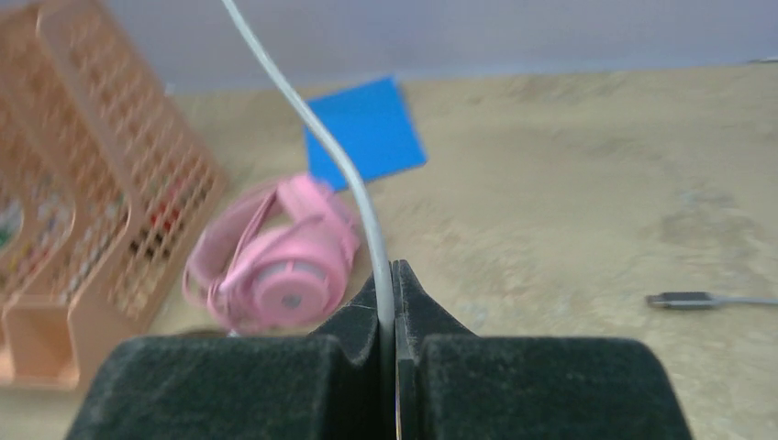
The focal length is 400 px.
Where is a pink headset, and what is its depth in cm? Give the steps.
Pixel: (279, 288)
Opposite edges: (214, 318), (343, 204)
Apparent size = sqrt((343 - 214)^2 + (318 - 204)^2) = 172 px
Actual size: about 16.1 cm
Distance = focal length * actual size / apparent size = 400 * 16.1 / 172 = 37.4 cm
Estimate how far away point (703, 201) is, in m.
0.397
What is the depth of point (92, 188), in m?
0.474
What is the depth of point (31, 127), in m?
0.414
